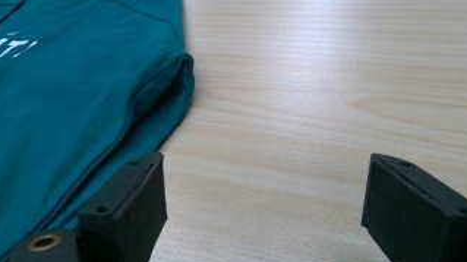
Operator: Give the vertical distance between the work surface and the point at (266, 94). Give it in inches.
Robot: 0.0
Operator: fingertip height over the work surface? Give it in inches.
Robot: 1.1
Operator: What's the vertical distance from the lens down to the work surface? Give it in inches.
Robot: 4.6
